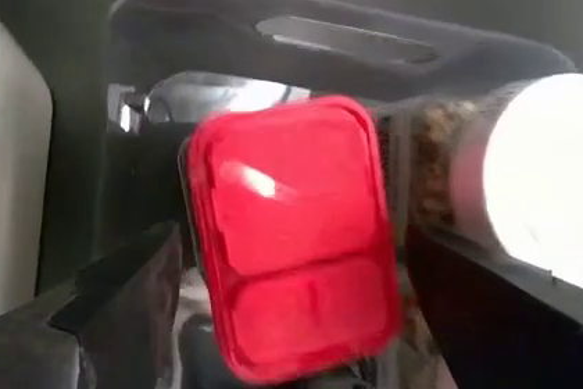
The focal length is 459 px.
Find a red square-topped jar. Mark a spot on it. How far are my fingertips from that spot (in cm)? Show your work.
Where the fingertips would meet: at (301, 243), depth ≈ 10.9 cm
Red square-topped jar: at (291, 233), depth ≈ 10.3 cm
Ahead = object depth - fingertip depth = 10.3 - 10.9 = -0.6 cm
Right of the fingertips ≈ -0.3 cm
Down from the fingertips ≈ -0.3 cm
Straight-line distance = sqrt(ahead^2 + right^2 + down^2) = sqrt((-0.6)^2 + (-0.3)^2 + (-0.3)^2) = 0.7 cm
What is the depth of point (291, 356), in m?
0.103
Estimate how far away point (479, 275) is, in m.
0.080
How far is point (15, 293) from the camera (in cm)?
14.5
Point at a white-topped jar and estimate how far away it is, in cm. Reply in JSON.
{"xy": [565, 175], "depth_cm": 9.4}
